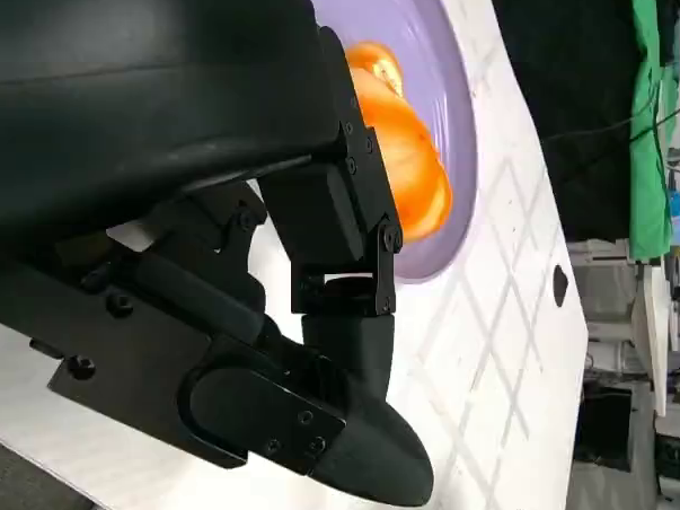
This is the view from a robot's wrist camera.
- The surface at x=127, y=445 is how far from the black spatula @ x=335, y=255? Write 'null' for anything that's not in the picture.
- null
